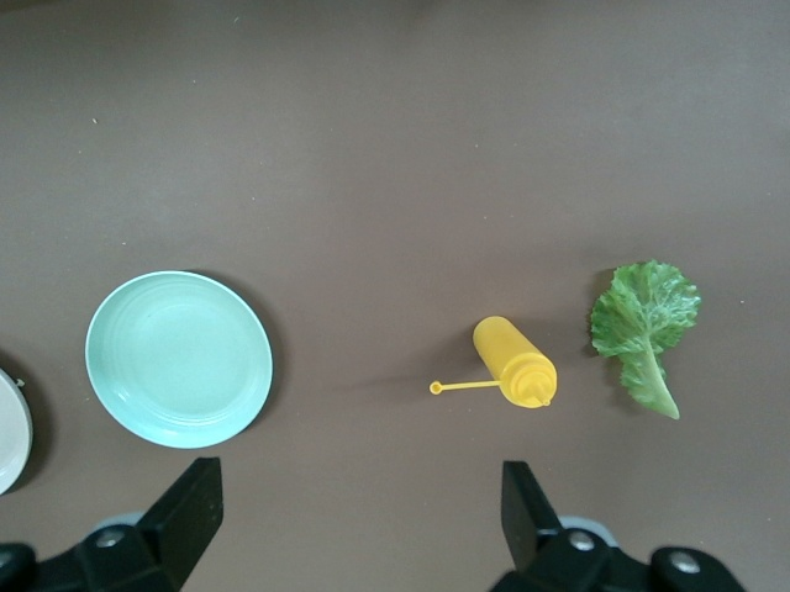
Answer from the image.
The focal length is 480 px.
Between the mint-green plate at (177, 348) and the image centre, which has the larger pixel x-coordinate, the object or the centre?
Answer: the centre
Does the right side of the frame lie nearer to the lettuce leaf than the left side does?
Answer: yes
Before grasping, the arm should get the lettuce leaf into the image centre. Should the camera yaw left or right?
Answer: right
